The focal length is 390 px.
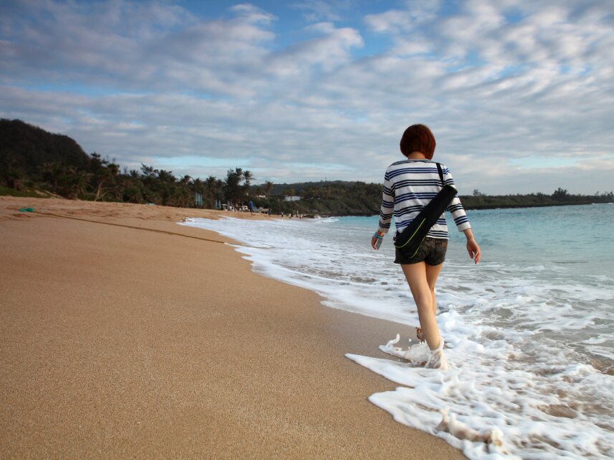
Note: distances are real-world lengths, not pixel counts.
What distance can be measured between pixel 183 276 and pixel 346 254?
6.00 metres

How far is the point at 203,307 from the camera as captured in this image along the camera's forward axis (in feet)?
11.7

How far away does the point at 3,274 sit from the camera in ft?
11.7

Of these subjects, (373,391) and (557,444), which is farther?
(373,391)

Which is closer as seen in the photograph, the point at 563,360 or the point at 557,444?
the point at 557,444

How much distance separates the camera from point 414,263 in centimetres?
278

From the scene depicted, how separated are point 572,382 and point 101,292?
3.75 m

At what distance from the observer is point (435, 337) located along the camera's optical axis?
2.80 meters

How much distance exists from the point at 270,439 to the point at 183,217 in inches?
787

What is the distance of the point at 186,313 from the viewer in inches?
131

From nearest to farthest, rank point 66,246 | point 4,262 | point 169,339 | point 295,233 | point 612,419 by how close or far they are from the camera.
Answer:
point 612,419, point 169,339, point 4,262, point 66,246, point 295,233

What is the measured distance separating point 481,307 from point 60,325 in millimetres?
4268

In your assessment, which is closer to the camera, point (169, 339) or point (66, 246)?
point (169, 339)

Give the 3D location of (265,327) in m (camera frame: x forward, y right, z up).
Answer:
(3.24, -0.34, -0.81)

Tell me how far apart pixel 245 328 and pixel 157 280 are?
64.1 inches

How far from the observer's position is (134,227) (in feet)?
32.0

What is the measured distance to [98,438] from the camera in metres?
1.58

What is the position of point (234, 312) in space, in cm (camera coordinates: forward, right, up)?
(356, -66, -75)

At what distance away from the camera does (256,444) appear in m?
1.65

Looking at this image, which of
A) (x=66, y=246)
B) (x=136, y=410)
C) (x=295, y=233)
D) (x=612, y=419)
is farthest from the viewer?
(x=295, y=233)

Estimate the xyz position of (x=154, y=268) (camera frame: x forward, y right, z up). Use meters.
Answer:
(4.90, -1.89, -0.48)

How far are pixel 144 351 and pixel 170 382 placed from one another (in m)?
0.45

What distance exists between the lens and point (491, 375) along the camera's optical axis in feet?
8.74
